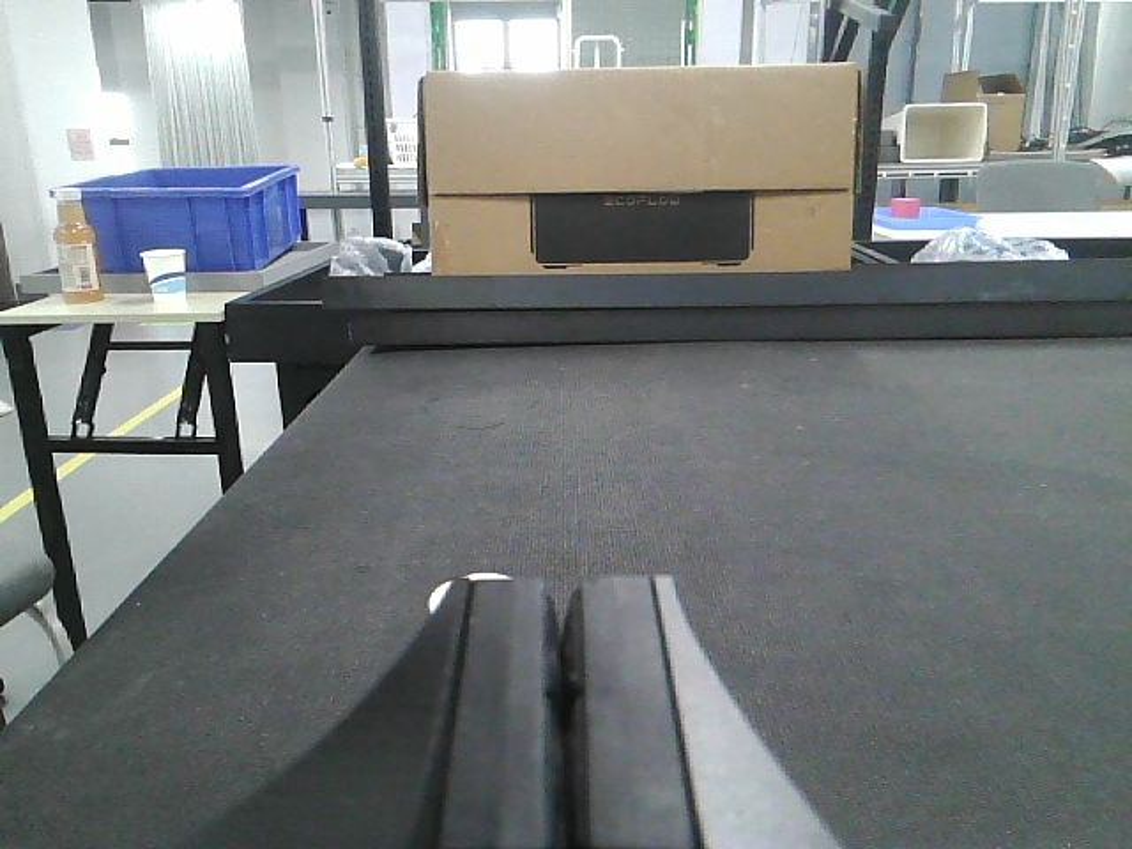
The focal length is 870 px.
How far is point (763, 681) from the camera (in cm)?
38.1
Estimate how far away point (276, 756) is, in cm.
34.6
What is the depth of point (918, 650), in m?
0.400
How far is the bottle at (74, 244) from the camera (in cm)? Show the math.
Actual span ≈ 19.6 cm
Edges: (66, 187), (84, 303)
Span in the image = √((84 − 66)² + (303 − 187)²) = 117 px
Depth = focal length × actual span ÷ span in the image = 870 × 19.6 ÷ 117 = 145.7 cm
